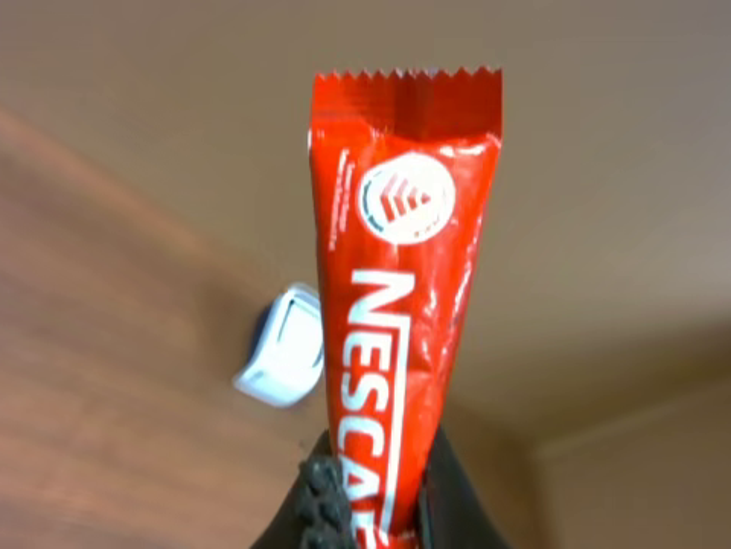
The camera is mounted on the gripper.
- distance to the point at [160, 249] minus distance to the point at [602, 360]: -0.262 m
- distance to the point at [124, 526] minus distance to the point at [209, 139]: -0.148 m
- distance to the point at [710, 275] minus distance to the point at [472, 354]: -0.164 m
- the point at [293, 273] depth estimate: 0.757 m
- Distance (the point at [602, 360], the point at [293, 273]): 0.590 m
